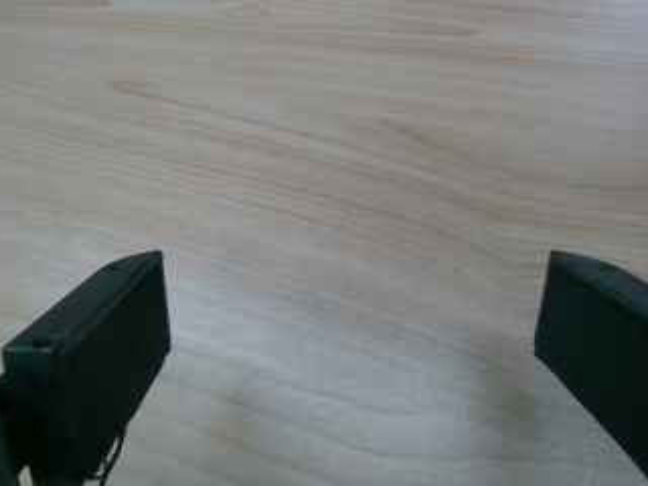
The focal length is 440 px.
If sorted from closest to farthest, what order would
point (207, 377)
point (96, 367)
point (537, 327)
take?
point (96, 367), point (537, 327), point (207, 377)

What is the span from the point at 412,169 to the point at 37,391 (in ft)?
0.41

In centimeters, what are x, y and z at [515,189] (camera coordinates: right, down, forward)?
(6.2, -1.7, 14.4)

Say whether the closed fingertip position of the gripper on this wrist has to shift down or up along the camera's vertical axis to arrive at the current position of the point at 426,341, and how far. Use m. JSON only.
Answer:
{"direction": "down", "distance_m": 0.021}

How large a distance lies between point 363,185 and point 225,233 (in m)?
0.05

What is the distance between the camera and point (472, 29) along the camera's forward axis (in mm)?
184

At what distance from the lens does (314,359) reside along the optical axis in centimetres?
12.2

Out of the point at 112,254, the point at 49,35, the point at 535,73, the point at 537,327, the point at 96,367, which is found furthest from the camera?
the point at 49,35

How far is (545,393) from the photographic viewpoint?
113mm

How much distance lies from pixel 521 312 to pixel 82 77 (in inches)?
7.80

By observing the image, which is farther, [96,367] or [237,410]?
[237,410]

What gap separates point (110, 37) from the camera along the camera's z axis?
0.20m

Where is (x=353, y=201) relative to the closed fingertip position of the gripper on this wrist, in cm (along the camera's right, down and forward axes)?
(0.3, -2.0, 3.4)

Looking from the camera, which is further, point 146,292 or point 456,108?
point 456,108

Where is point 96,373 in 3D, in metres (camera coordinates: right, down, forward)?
(-0.035, 0.020, 0.066)

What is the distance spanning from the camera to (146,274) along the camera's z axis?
83mm

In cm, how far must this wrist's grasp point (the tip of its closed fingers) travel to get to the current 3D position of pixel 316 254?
2.7

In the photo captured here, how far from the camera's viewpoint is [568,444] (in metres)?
0.11

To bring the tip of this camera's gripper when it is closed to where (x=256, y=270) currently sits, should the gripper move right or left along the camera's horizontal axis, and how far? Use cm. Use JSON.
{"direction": "left", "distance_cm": 2.8}

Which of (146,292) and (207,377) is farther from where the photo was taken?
(207,377)

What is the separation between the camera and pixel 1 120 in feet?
0.60

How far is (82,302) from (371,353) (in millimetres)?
76

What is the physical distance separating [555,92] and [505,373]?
0.11 meters

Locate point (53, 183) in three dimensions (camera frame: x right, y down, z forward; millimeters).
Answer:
(-101, -22, 162)

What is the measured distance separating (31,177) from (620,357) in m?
0.19

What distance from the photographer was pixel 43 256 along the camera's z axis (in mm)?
146

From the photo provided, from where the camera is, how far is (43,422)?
60 mm
